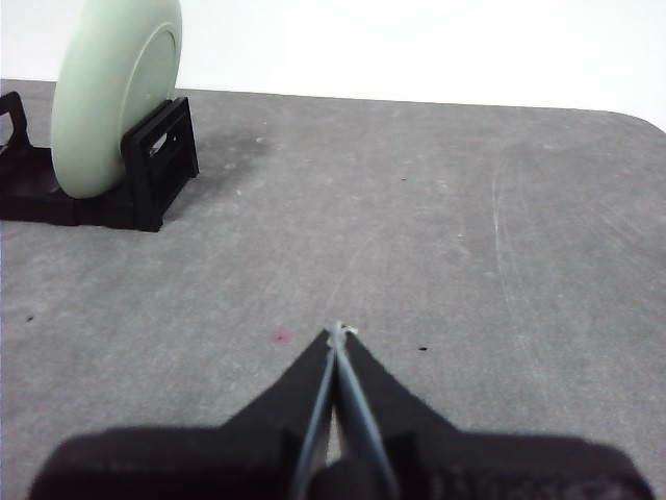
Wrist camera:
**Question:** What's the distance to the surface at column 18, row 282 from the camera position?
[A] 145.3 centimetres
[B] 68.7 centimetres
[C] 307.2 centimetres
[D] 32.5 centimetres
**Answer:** [D] 32.5 centimetres

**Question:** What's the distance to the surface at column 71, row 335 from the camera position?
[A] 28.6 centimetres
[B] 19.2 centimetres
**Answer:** [A] 28.6 centimetres

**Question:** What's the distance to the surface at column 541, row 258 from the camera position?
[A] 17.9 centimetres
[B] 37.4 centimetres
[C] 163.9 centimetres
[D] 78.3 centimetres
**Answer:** [B] 37.4 centimetres

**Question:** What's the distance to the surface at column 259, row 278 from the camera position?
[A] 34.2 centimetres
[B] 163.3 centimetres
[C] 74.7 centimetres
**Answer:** [A] 34.2 centimetres

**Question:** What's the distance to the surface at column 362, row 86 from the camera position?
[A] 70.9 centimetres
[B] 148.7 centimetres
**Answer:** [A] 70.9 centimetres

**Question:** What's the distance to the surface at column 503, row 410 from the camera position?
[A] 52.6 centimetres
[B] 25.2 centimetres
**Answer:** [B] 25.2 centimetres

